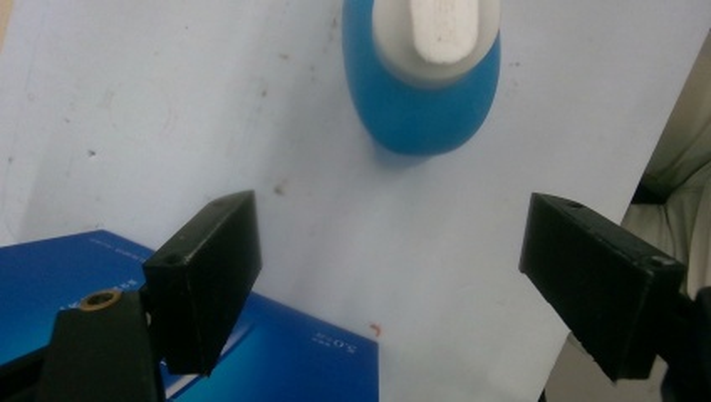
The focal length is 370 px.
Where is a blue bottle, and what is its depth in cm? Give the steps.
Location: (423, 99)
Endpoints: (347, 77), (497, 77)
Apparent size = 497 - 347 = 150 px
Real size: about 4.7 cm
Depth = focal length * real size / apparent size = 370 * 4.7 / 150 = 11.6 cm
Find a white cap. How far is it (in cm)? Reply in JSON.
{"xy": [433, 34], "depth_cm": 8.4}
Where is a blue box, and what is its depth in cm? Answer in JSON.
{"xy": [292, 359], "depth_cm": 22.9}
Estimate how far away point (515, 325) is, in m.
0.292
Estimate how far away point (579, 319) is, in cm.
8.3
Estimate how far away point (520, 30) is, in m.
0.270
